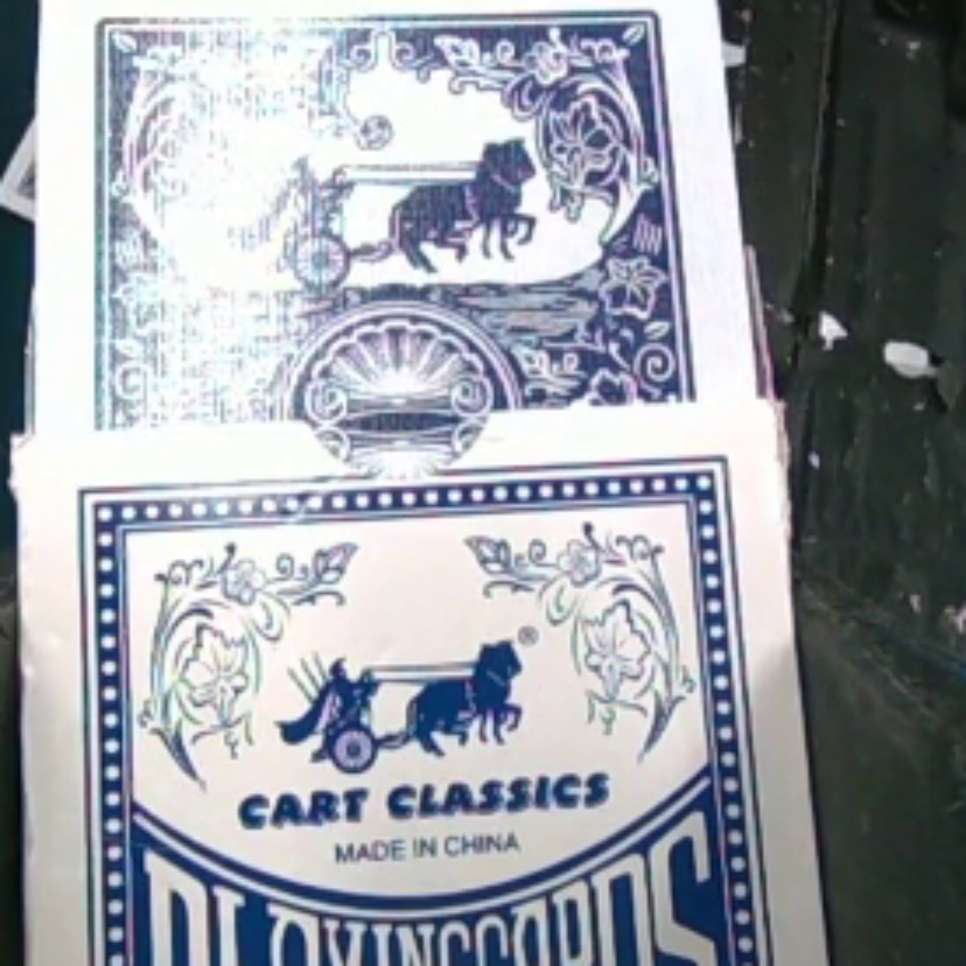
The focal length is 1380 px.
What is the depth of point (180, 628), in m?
0.111
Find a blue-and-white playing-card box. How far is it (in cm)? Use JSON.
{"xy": [425, 834], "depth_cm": 10.9}
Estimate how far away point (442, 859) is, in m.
0.109
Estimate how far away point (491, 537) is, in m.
0.115
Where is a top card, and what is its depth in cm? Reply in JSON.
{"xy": [383, 204], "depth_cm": 12.3}
